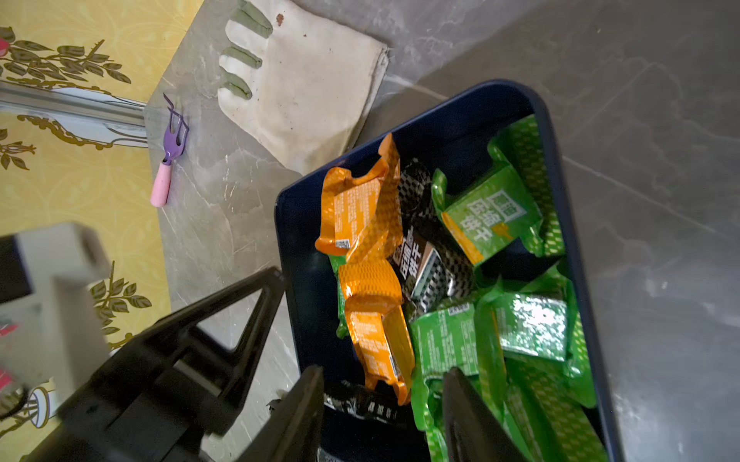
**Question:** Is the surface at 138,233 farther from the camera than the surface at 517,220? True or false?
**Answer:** true

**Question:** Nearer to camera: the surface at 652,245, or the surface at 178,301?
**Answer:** surface at 652,245

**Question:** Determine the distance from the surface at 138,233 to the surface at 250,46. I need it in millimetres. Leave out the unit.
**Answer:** 563

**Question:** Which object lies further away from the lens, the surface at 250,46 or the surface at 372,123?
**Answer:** surface at 250,46

